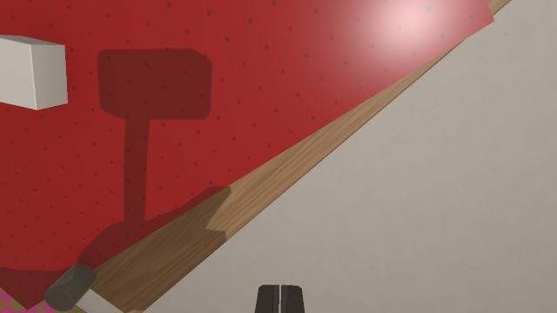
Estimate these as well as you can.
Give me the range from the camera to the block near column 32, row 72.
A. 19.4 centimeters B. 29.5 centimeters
A
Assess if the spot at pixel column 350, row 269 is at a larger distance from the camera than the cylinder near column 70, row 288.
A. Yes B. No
A
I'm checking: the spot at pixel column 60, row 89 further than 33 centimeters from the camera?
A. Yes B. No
B
